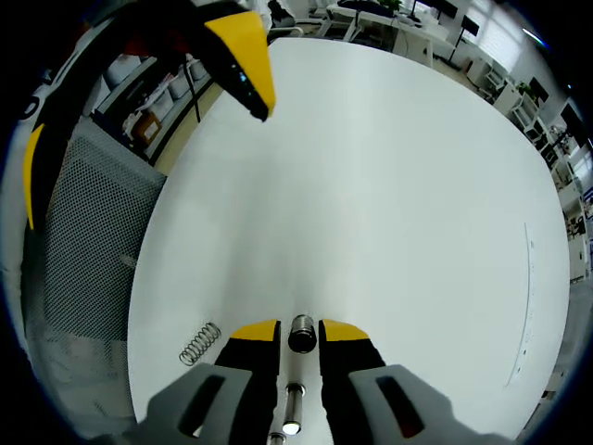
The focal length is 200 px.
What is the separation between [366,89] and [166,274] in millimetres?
375

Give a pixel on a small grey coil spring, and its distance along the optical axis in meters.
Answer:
[199,344], 0.139 meters

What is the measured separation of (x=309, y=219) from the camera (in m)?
0.17

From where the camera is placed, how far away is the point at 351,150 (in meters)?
0.20

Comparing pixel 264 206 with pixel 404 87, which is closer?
pixel 264 206

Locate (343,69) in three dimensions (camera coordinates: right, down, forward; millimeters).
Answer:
(80, -296, 266)

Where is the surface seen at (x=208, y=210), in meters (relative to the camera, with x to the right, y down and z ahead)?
(-0.093, -0.019, 0.180)

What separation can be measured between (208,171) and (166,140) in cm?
149.8

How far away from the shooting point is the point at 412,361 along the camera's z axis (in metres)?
0.13

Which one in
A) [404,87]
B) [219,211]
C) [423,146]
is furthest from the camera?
[404,87]

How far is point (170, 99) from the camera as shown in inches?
41.57

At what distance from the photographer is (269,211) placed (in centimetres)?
17.8

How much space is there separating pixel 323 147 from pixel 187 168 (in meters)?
0.16

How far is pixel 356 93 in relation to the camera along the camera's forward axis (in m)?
0.24

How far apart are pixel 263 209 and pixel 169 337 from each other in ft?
0.54

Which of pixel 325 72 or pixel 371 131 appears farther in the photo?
pixel 325 72

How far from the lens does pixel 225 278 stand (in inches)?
6.27

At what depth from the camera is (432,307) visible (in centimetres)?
14.6
